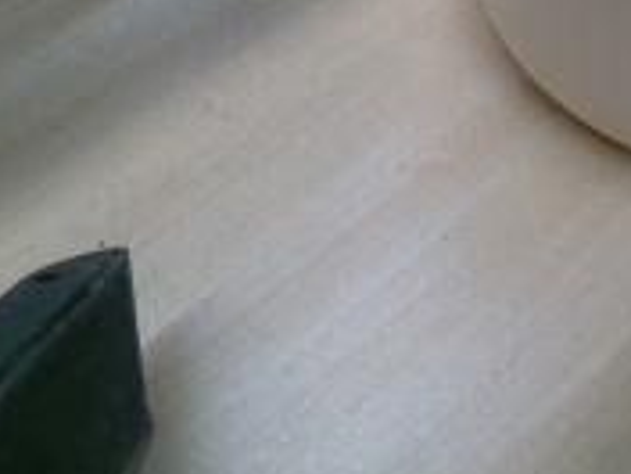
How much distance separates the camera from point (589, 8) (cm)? The camera is 9.7 centimetres from point (589, 8).
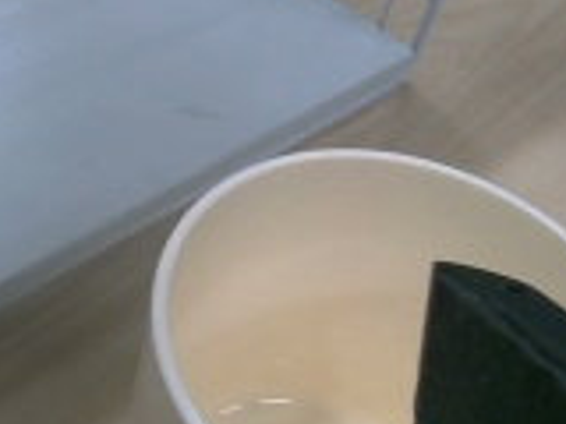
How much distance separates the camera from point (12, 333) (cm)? The camera is 20.9 centimetres from point (12, 333).
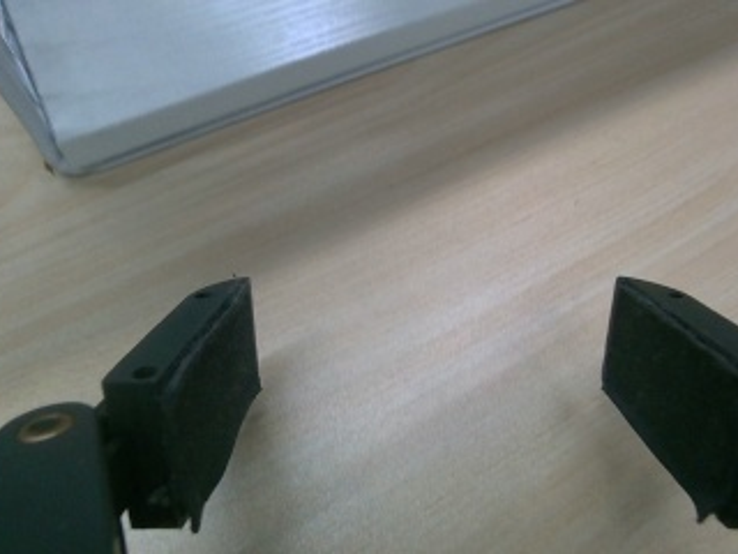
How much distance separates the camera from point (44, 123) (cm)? The camera is 12.5 centimetres from point (44, 123).
